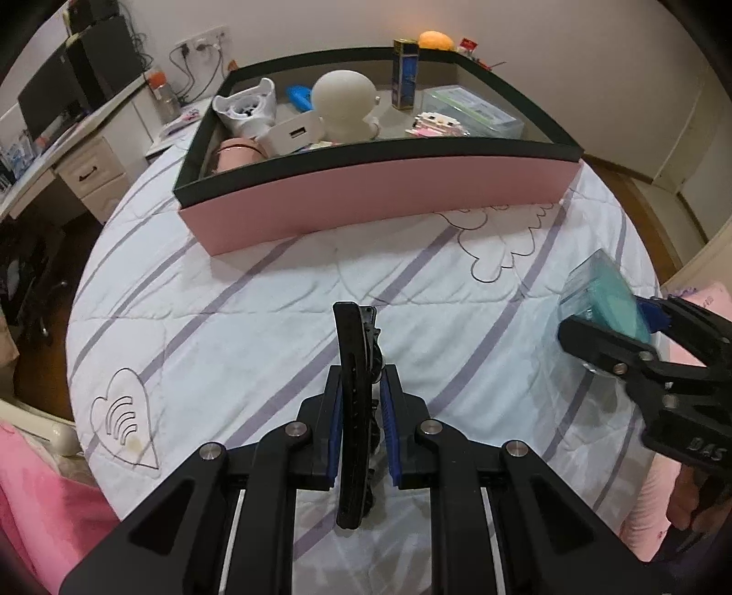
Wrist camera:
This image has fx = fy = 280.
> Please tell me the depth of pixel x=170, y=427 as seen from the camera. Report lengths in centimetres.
11.7 cm.
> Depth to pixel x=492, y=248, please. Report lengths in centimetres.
16.6 cm.
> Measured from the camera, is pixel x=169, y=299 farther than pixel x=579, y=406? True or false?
True.
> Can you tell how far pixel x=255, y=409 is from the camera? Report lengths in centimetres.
12.5 cm.
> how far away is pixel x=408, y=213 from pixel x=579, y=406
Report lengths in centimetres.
16.3 cm.
